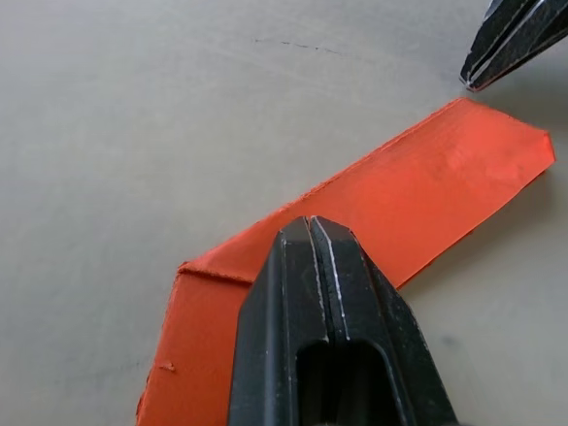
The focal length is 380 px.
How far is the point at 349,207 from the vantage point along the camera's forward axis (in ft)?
0.350

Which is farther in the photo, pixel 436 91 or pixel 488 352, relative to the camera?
pixel 436 91

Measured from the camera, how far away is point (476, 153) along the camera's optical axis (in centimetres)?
11.6

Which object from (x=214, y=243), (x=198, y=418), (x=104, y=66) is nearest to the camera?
(x=198, y=418)

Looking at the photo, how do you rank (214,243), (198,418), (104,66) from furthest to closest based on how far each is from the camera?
(104,66)
(214,243)
(198,418)

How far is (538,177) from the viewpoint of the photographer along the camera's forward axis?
11.9 cm

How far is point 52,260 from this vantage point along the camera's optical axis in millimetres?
97

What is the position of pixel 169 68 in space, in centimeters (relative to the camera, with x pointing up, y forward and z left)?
(5.2, 13.4, 4.1)

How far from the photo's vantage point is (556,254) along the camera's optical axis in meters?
0.106

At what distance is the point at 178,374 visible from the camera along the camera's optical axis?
7.7 cm

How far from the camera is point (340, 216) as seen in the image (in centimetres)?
10.5

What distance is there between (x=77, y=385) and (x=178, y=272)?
0.104 ft

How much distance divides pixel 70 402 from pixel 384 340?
0.220 feet

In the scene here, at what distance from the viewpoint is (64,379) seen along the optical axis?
3.22 inches

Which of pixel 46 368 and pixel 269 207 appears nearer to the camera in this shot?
pixel 46 368

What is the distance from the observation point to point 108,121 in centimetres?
12.2

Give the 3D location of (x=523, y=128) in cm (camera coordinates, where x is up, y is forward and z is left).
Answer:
(2.6, 11.8, -7.5)

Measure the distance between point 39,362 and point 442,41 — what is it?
164 mm

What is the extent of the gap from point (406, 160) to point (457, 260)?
1.28 inches

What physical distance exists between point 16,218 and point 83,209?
17mm

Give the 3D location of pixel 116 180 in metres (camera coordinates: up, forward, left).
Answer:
(0.010, 0.111, 0.049)

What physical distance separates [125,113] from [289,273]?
3.46 inches
